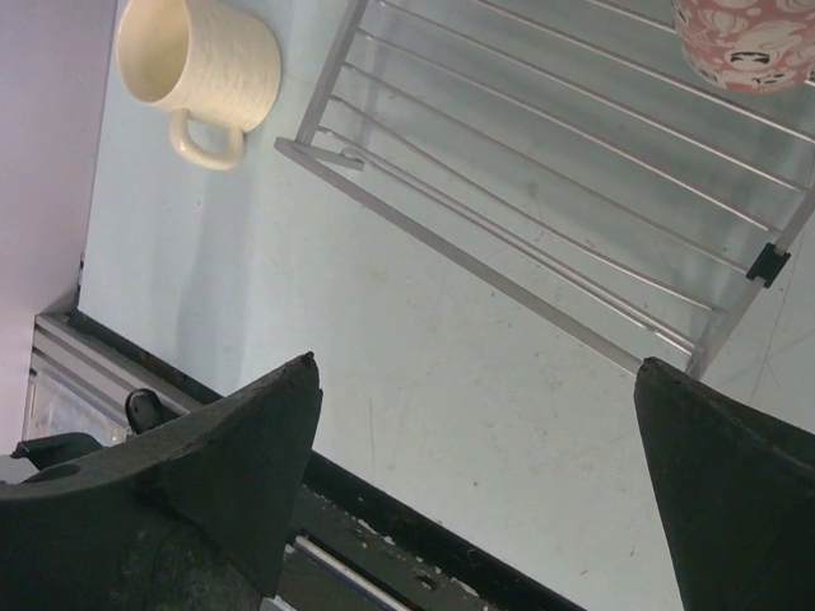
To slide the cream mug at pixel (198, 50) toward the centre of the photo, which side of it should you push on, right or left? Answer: left
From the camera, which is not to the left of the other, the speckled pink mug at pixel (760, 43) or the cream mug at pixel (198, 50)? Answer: the speckled pink mug
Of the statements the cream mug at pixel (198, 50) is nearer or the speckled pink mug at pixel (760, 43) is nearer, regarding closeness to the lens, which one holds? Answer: the speckled pink mug is nearer
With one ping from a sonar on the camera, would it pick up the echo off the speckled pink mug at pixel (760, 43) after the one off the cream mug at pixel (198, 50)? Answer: no
